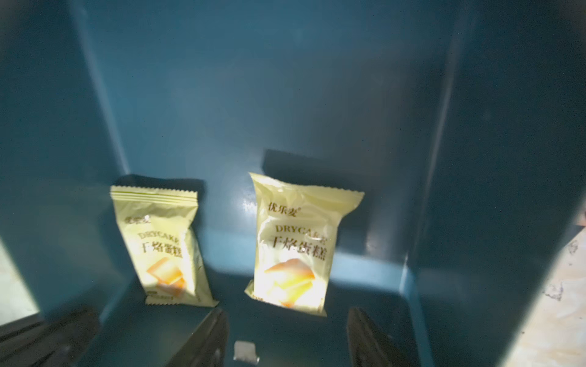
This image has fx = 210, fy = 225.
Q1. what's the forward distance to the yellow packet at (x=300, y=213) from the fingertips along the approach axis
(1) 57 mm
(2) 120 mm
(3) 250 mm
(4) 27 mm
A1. (4)

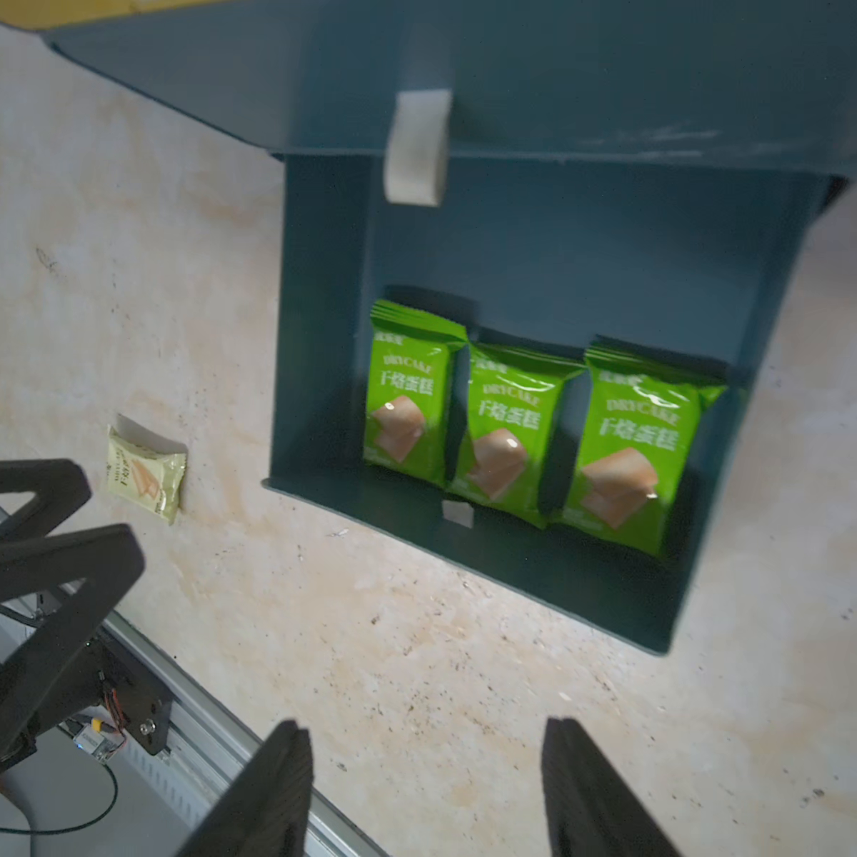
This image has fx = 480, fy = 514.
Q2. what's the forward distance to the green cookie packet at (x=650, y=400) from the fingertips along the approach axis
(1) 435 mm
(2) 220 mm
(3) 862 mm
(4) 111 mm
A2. (4)

